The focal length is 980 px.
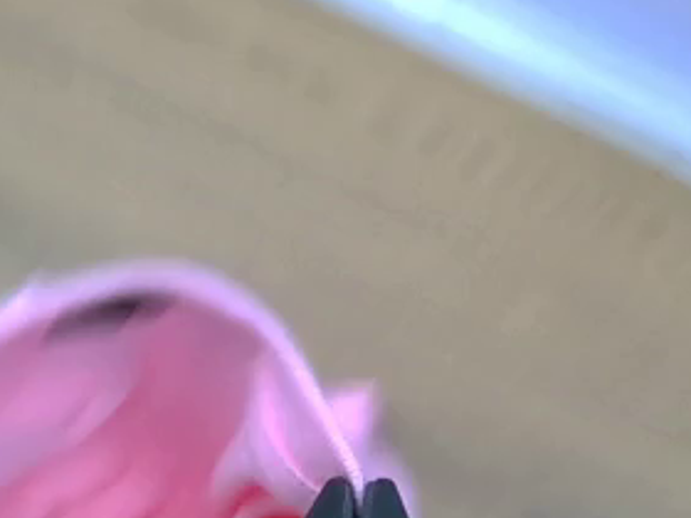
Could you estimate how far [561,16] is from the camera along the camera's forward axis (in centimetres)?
62.0

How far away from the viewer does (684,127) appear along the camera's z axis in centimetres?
62.5

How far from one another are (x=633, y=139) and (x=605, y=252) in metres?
0.09

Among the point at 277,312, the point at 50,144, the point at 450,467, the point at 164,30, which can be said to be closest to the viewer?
the point at 450,467

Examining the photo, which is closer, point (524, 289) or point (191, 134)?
point (524, 289)

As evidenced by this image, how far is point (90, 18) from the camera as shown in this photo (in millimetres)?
647

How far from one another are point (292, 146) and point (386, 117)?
0.205ft

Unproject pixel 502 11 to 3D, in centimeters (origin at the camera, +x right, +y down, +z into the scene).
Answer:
(10.1, -15.8, 64.3)

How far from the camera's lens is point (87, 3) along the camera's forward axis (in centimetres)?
65.4

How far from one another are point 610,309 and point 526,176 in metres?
0.10

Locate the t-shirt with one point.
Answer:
(72, 430)

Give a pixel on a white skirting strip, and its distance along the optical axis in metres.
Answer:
(640, 85), 0.626 metres

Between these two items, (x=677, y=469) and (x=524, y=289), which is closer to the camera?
(x=677, y=469)

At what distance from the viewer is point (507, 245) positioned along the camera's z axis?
57.8 centimetres

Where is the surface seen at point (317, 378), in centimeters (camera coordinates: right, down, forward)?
(-1.5, 6.6, 53.1)

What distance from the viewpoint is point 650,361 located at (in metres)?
0.54

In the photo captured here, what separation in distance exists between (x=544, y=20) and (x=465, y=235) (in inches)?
6.13

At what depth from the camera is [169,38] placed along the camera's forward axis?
2.107 ft

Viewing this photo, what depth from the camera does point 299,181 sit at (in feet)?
1.95
